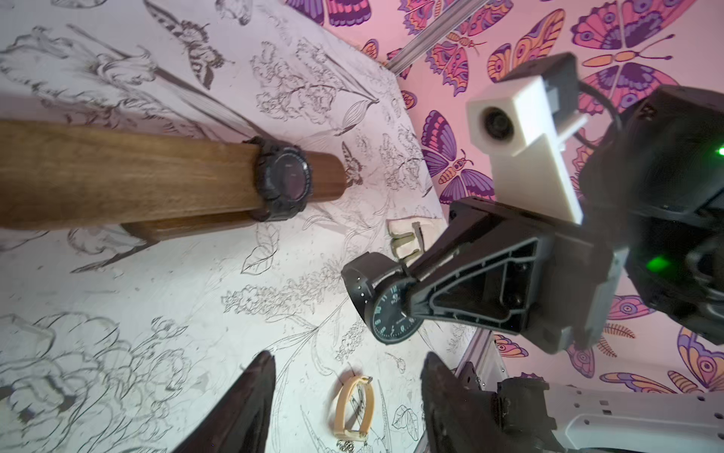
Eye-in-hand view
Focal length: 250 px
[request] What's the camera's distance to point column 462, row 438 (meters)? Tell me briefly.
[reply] In camera coordinates, point column 462, row 438 has a depth of 0.067 m.
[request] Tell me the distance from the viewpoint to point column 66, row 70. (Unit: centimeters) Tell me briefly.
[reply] The estimated depth of point column 66, row 70 from the camera is 19.9 cm.
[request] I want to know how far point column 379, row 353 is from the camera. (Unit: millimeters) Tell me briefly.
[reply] In camera coordinates, point column 379, row 353 has a depth of 361 mm.
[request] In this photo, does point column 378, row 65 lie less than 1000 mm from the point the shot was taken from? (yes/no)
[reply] yes
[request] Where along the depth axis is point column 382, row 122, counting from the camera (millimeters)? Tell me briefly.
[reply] Point column 382, row 122 lies at roughly 589 mm from the camera.
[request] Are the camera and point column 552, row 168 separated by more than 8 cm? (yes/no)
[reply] yes
